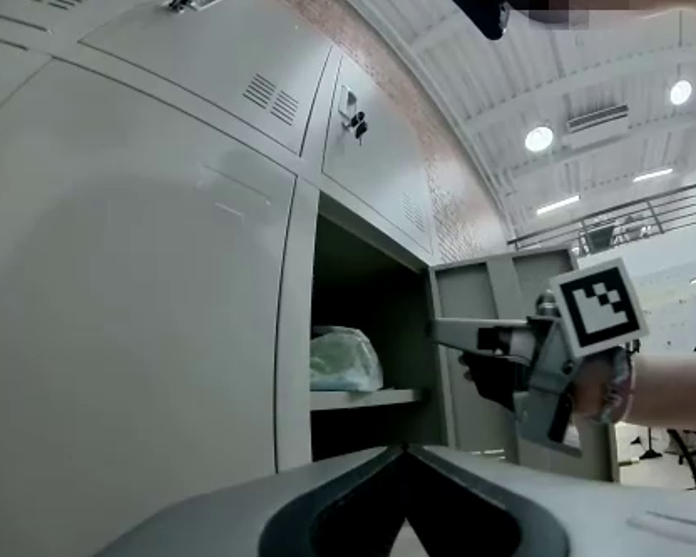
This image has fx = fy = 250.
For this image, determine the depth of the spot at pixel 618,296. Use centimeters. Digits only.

12.9

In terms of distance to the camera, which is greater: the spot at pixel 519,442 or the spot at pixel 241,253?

spot at pixel 519,442

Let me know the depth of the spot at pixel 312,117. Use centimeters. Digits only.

33.0

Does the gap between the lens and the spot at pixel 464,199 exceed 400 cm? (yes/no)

no

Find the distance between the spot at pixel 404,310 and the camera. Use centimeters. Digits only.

45.1

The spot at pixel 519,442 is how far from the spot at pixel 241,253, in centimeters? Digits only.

41.0

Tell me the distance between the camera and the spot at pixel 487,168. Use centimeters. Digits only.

499.3

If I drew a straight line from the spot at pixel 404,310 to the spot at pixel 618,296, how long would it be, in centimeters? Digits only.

34.3

